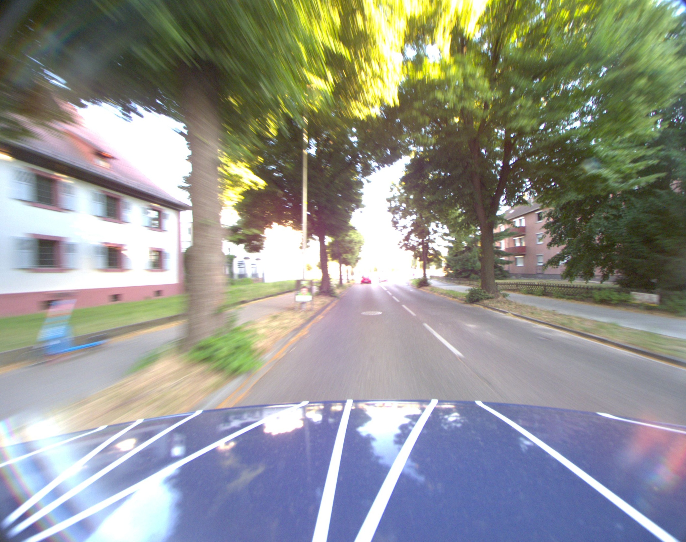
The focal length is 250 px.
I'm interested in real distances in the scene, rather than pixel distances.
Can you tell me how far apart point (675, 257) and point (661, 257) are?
3.50ft

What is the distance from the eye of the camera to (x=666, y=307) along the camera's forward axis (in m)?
7.56

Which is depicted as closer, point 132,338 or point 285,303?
point 132,338

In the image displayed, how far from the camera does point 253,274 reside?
34.8 meters

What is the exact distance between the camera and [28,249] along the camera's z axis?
1160 centimetres

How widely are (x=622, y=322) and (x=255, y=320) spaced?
11.5 meters

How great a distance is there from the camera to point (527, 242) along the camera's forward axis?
34008 millimetres

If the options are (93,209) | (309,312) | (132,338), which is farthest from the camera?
(93,209)

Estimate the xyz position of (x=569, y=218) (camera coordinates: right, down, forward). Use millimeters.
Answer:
(14755, -3393, 15959)

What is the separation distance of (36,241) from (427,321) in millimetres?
17453

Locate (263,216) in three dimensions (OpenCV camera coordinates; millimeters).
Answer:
(-4599, -3190, 14885)

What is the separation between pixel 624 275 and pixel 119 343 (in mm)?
18416

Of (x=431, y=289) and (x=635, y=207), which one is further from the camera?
(x=431, y=289)

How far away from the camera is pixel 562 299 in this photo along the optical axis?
462 inches

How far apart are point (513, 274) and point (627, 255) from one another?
3039 centimetres

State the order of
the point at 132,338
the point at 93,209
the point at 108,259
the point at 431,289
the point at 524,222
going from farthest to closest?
the point at 524,222
the point at 431,289
the point at 108,259
the point at 93,209
the point at 132,338

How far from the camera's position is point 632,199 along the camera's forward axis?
12.0 meters

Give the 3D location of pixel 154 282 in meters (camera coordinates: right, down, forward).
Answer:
(-13.38, 0.86, 18.28)

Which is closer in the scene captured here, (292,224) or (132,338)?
(132,338)

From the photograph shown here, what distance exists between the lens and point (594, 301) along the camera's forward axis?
1008 centimetres

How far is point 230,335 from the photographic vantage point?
14.3 feet

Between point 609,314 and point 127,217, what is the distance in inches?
973

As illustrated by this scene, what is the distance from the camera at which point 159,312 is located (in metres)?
10.6
